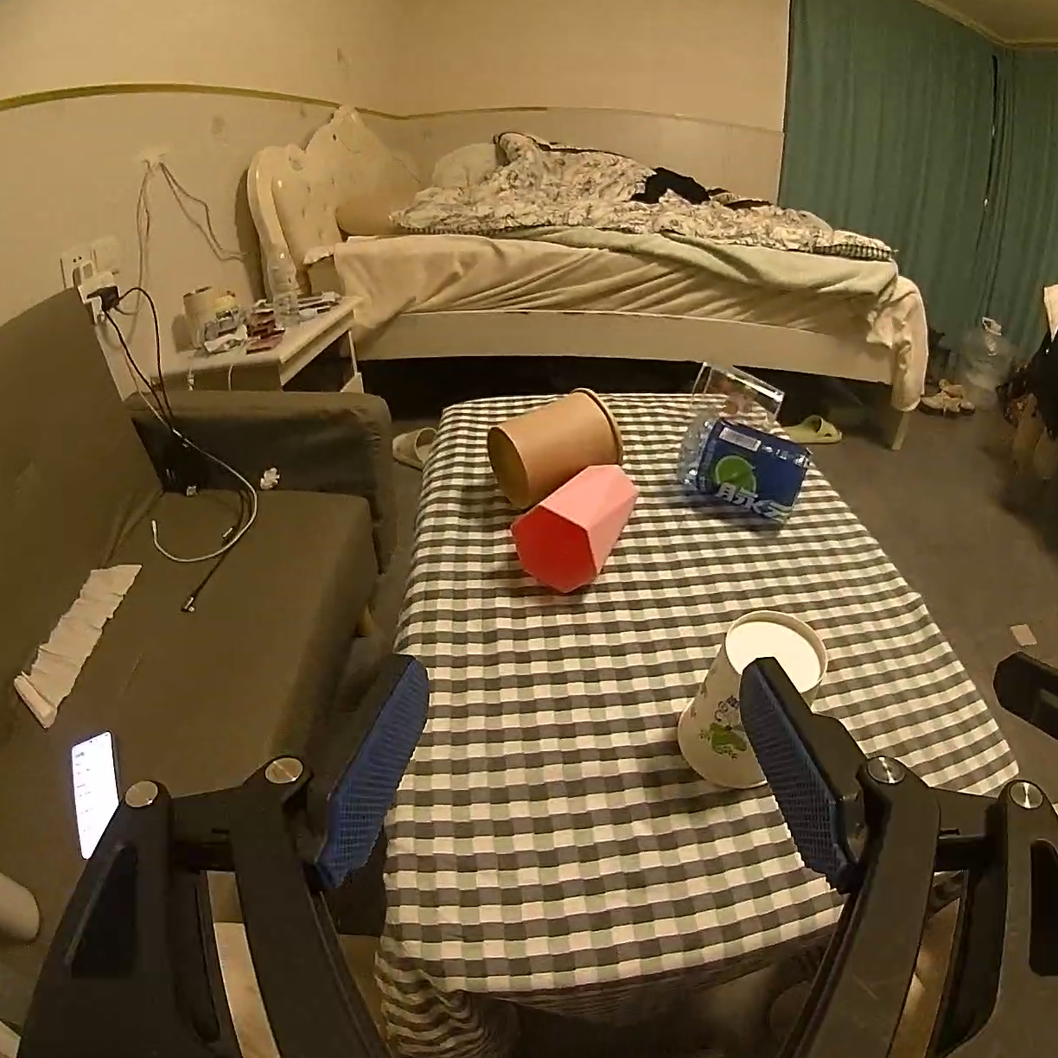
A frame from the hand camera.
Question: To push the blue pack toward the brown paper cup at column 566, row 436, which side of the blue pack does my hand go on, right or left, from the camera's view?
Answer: right

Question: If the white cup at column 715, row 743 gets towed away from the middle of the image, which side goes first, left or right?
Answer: right

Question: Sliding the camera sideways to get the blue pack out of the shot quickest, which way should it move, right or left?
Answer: left

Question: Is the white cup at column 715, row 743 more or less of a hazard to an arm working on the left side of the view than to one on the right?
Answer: less

